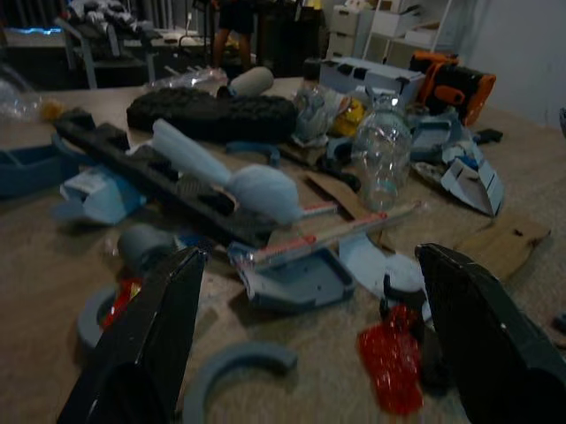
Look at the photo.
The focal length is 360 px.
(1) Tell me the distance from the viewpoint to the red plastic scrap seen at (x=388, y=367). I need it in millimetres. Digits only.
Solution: 193
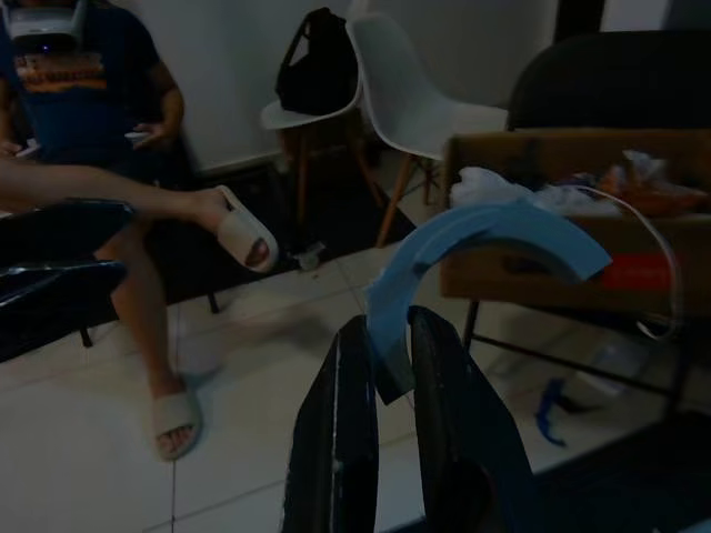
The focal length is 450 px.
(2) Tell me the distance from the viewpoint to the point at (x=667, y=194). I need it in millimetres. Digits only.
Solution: 679
